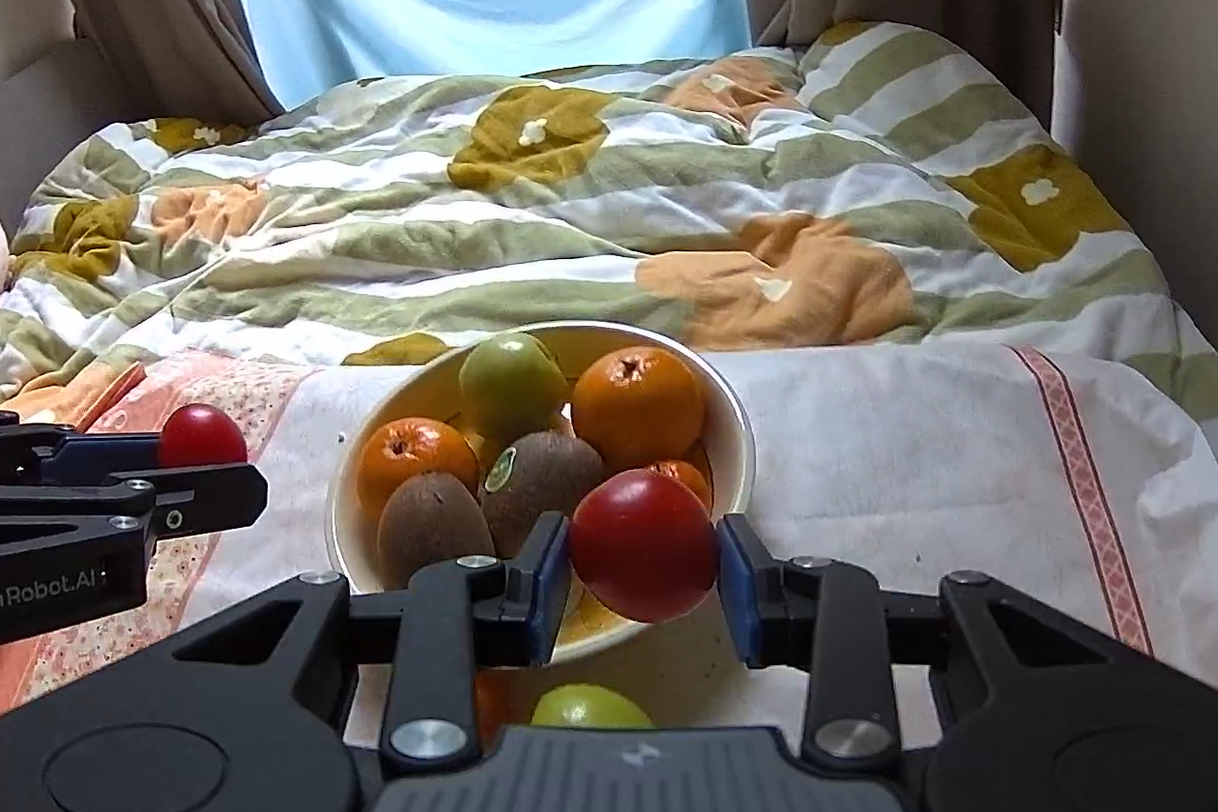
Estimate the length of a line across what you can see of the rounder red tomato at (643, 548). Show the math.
True size ≈ 3.1 cm
Endpoints: (619, 472), (667, 621)
Size in the image = √((667 − 619)² + (621 − 472)²) = 157 px
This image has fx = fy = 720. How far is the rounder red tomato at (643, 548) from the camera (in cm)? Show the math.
Depth = focal length × true size ÷ size in the image = 720 × 3.1 ÷ 157 = 14.2 cm
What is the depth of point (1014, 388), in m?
0.353
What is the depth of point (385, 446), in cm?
32.0
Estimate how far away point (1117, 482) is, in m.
0.298
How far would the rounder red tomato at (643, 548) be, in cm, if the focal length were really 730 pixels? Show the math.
Depth = focal length × true size ÷ size in the image = 730 × 3.1 ÷ 157 = 14.4 cm
